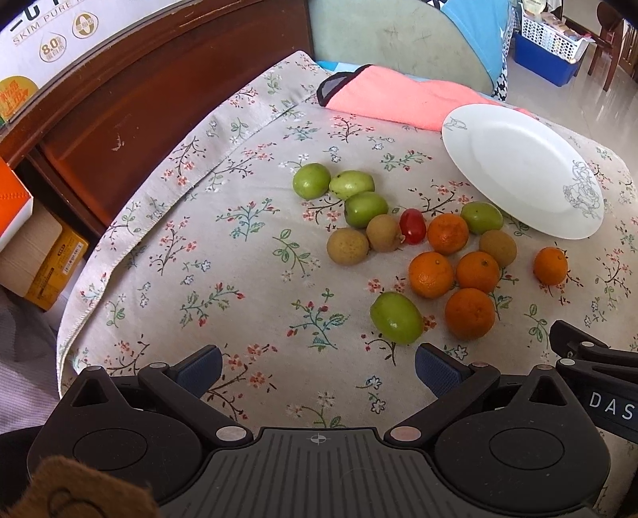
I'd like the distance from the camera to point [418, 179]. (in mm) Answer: Approx. 254 mm
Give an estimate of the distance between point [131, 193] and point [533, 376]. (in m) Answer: Approx. 0.359 m
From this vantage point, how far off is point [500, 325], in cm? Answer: Approx. 18.4 cm
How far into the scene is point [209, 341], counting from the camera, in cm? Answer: Approx. 20.3 cm
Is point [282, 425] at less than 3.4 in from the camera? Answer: No
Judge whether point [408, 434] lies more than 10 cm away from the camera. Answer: No
